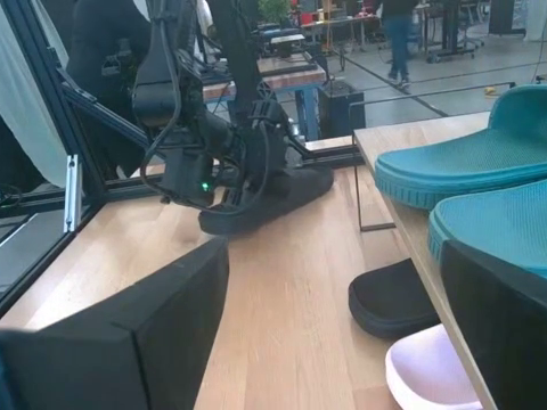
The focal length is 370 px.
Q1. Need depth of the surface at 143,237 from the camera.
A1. Close to 62.0 centimeters.

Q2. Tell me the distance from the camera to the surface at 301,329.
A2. 37.8 centimeters.

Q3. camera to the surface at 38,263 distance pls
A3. Maybe 60.0 centimeters.

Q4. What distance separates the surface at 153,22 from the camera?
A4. Somewhere near 44.9 centimeters.

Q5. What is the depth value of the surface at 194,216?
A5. I'd estimate 64.9 centimeters.

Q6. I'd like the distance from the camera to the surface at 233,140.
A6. I'd say 53.7 centimeters.

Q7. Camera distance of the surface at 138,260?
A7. The surface at 138,260 sits about 55.7 centimeters away.

